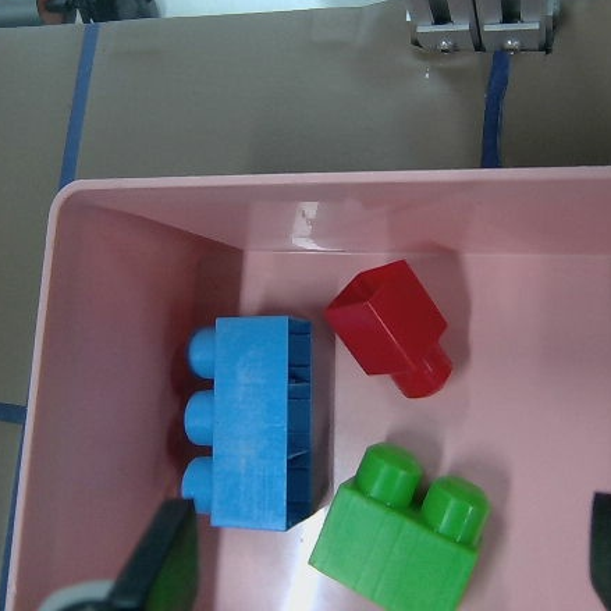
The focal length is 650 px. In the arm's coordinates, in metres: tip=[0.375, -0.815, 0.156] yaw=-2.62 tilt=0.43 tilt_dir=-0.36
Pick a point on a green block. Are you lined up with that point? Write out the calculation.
Green block: at (402, 554)
Going straight down, the gripper lands at: (459, 465)
Error right in the image ≈ -0.020 m
Error up in the image ≈ -0.032 m
Image right, in the arm's axes = (cos(yaw), sin(yaw)) = (cos(-2.62), sin(-2.62)) = (-0.867, -0.498)
Image up, in the arm's axes = (-sin(yaw), cos(yaw)) = (0.498, -0.867)
Move = error right * image right + error up * image up = -0.020 * (-0.867, -0.498) + (-0.032) * (0.498, -0.867) = (0.001, 0.038) m
New position = tip + move = (0.375, -0.815) + (0.001, 0.038) = (0.376, -0.777) m
Length of the move = sqrt(0.001^2 + 0.038^2) = 0.038 m
Lined up (within 0.02 m)? 0.038 >= 0.02, so no
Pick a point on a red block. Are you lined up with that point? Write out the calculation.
Red block: at (384, 315)
Going straight down, the gripper lands at: (459, 465)
Error right in the image ≈ -0.024 m
Error up in the image ≈ 0.067 m
Image right, in the arm's axes = (cos(yaw), sin(yaw)) = (cos(-2.62), sin(-2.62)) = (-0.867, -0.498)
Image up, in the arm's axes = (-sin(yaw), cos(yaw)) = (0.498, -0.867)
Move = error right * image right + error up * image up = -0.024 * (-0.867, -0.498) + 0.067 * (0.498, -0.867) = (0.054, -0.046) m
New position = tip + move = (0.375, -0.815) + (0.054, -0.046) = (0.429, -0.861) m
Length of the move = sqrt(0.054^2 + (-0.046)^2) = 0.071 m
Lined up (within 0.02 m)? 0.071 >= 0.02, so no
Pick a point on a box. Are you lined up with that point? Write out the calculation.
Box: at (610, 298)
Going straight down, the gripper lands at: (459, 465)
Error right in the image ≈ 0.072 m
Error up in the image ≈ 0.073 m
Image right, in the arm's axes = (cos(yaw), sin(yaw)) = (cos(-2.62), sin(-2.62)) = (-0.867, -0.498)
Image up, in the arm's axes = (-sin(yaw), cos(yaw)) = (0.498, -0.867)
Move = error right * image right + error up * image up = 0.072 * (-0.867, -0.498) + 0.073 * (0.498, -0.867) = (-0.026, -0.099) m
New position = tip + move = (0.375, -0.815) + (-0.026, -0.099) = (0.349, -0.914) m
Length of the move = sqrt((-0.026)^2 + (-0.099)^2) = 0.102 m
Lined up (within 0.02 m)? 0.102 >= 0.02, so no
